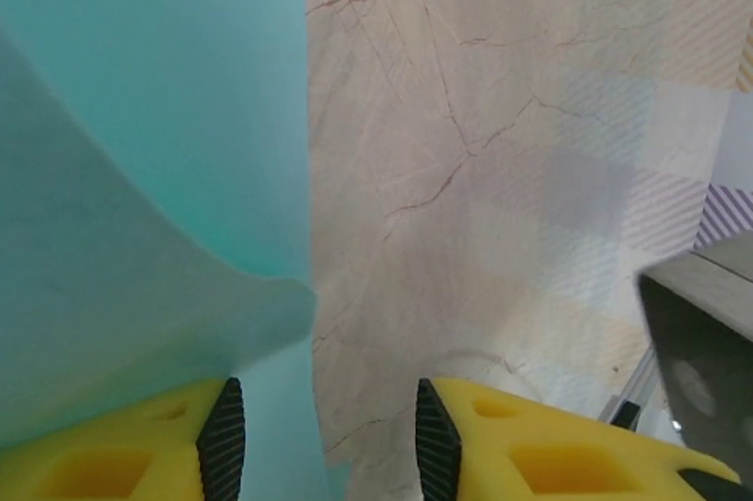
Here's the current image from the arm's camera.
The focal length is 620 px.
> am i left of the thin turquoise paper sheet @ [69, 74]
No.
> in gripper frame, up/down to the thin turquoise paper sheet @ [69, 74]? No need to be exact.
Go 54 mm up.
